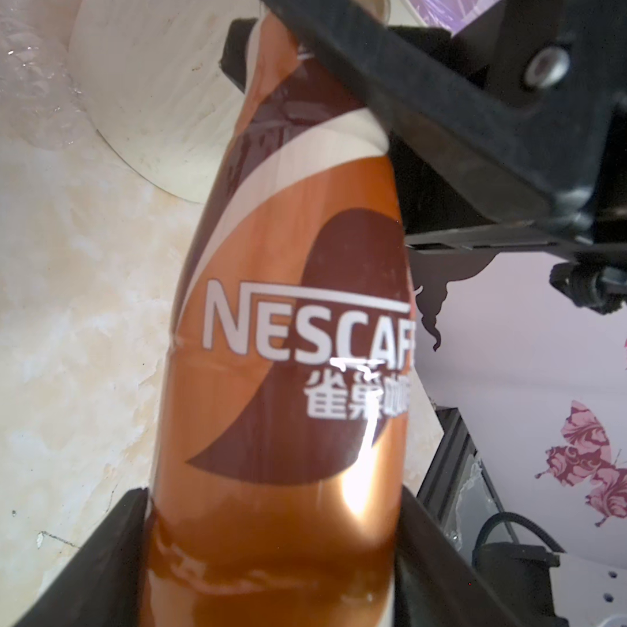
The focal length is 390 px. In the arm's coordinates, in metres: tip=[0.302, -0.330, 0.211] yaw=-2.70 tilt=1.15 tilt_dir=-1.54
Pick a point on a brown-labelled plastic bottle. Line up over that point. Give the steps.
Brown-labelled plastic bottle: pixel (289, 352)
Where the gripper would land: (27, 527)
Error right in the picture: about -0.025 m (as if seen from straight overhead; perspective puts the point's pixel right of the landing spot)
Error up in the picture: about 0.023 m
Picture right, in the arm's axes = (cos(yaw), sin(yaw)) = (cos(-2.70), sin(-2.70)) = (-0.904, -0.427)
Picture up, in the arm's axes = (-sin(yaw), cos(yaw)) = (0.427, -0.904)
Move = error right * picture right + error up * picture up = -0.025 * (-0.904, -0.427) + 0.023 * (0.427, -0.904) = (0.032, -0.010) m
Target = tip + move = (0.302, -0.330) + (0.032, -0.010) = (0.334, -0.340) m
Length of the move = sqrt(0.032^2 + (-0.010)^2) = 0.034 m
Already lined up (within 0.02 m)? 0.034 >= 0.02, so no
